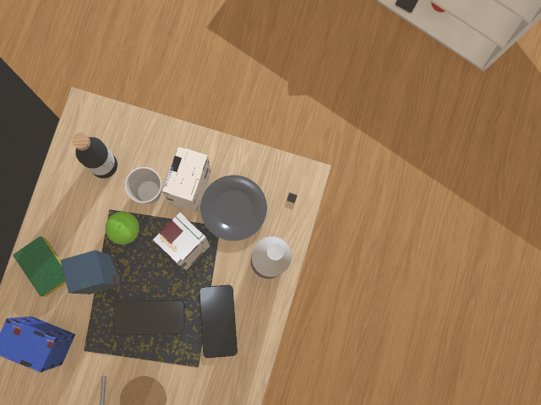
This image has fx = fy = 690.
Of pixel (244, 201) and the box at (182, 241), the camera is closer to the box at (182, 241).
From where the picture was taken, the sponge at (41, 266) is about 1.4 m away.
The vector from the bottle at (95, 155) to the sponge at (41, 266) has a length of 0.3 m.
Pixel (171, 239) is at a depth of 1.3 m.
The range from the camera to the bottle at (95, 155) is 1.4 m.
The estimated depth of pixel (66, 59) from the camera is 2.3 m.
